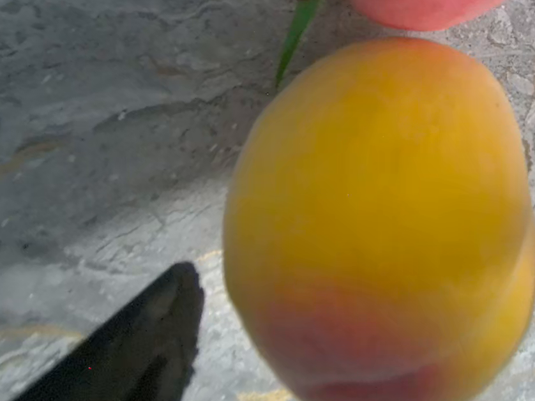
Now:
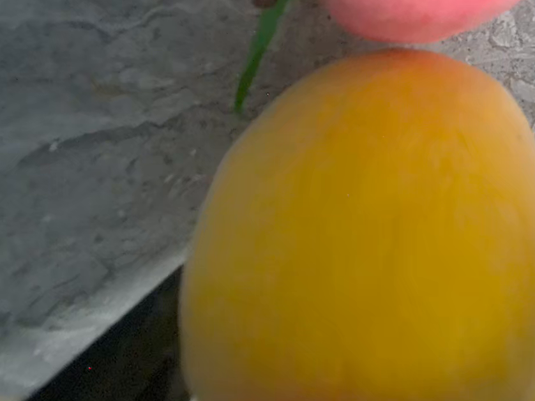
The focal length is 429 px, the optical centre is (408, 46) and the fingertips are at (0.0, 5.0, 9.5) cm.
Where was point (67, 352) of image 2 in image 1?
[124, 294]
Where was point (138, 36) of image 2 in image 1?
[192, 25]
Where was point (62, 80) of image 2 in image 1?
[131, 60]
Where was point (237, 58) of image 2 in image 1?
[272, 46]
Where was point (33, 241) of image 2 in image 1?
[102, 195]
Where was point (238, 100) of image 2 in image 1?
[275, 84]
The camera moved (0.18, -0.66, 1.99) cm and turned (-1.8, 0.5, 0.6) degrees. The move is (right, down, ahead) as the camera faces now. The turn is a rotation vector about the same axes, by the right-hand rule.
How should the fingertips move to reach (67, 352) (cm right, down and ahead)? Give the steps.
Match in image 1: (124, 294)
Lens distortion: small
With the camera's turn undone = (124, 294) rotated by (1.8, -0.5, -0.6) degrees = (126, 281)
Parallax in y = 281 − 352 = -71 px
Pixels from centre = 281 − 46 = 235 px
Depth = (focal length × move down − pixels from centre × move ahead) ÷ parallax = (429 × (-0.66) − 235 × 1.99) ÷ (-71) = (-283.14 − 467.65) ÷ (-71) = -750.79 ÷ (-71) = 10.6 cm
Right of the camera ≈ -8.4 cm
Down from the camera ≈ 7.1 cm
From the fingertips = (right, down, depth) − fingertips = (-8.4, 7.1, 10.6) − (0.0, 5.0, 9.5) = (-8.4, 2.1, 1.1) cm
Between the fingers? no
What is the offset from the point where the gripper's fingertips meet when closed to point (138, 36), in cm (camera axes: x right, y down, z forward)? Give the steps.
Match in image 1: (192, 25)
Lens distortion: small
With the camera's turn undone = (192, 25) rotated by (1.8, -0.5, -0.6) degrees = (187, 14)
Parallax in x = 187 − 138 = 49 px
Pixels from centre = 187 − 408 = -221 px
Depth = (focal length × move right − pixels from centre × move ahead) ÷ parallax = (429 × 0.18 − (-221) × 1.99) ÷ 49 = (77.22 − (-439.79)) ÷ 49 = 517.01 ÷ 49 = 10.6 cm
Right of the camera = (x − centre x) × depth ÷ focal length = (138 − 408) × 10.6 ÷ 429 = -6.7 cm
Down from the camera = (y − centre y) × depth ÷ focal length = (36 − 46) × 10.6 ÷ 429 = -0.2 cm
From the fingertips = (right, down, depth) − fingertips = (-6.7, -0.2, 10.6) − (0.0, 5.0, 9.5) = (-6.7, -5.2, 1.1) cm
Between the fingers? no
